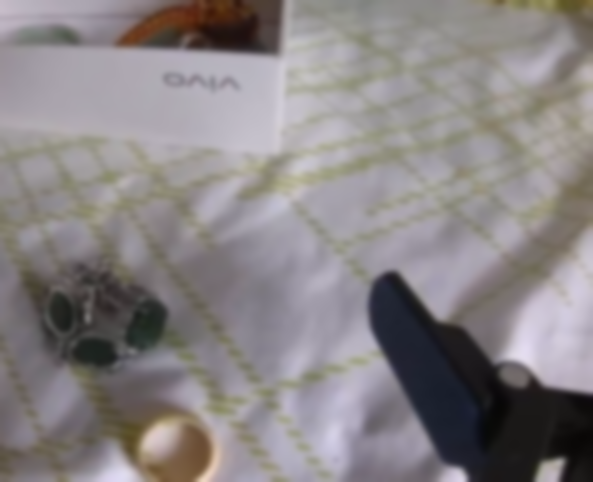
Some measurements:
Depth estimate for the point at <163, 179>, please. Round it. About 16cm
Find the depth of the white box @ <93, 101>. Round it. About 15cm
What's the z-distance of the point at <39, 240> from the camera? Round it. About 14cm
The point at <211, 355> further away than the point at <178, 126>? No
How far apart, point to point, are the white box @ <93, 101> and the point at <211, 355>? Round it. About 10cm
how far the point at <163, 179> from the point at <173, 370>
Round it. About 7cm
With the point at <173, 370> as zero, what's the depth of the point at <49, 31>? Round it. About 7cm
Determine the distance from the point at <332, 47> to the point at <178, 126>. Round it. About 10cm
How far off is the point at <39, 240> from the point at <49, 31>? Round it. About 13cm
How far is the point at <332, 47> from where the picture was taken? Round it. About 22cm
